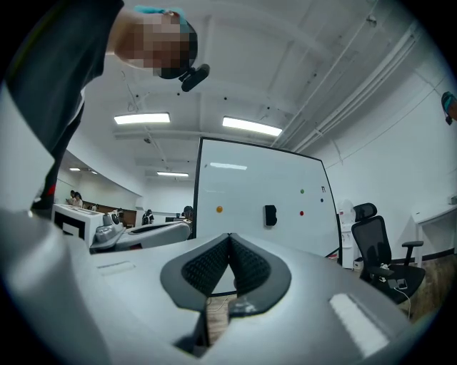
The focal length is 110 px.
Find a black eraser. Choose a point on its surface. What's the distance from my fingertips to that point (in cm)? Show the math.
Where the fingertips would meet: at (222, 230), depth ~ 10.7 cm
Black eraser: at (270, 214), depth ~ 56.0 cm
Ahead = object depth - fingertip depth = 56.0 - 10.7 = 45.3 cm
Right of the fingertips ~ 23.3 cm
Down from the fingertips ~ 14.1 cm
Total distance = sqrt(ahead**2 + right**2 + down**2) = sqrt(45.3**2 + 23.3**2 + 14.1**2) = 52.9 cm
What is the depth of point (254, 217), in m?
0.570
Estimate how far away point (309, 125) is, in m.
2.243
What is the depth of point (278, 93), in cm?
204.6
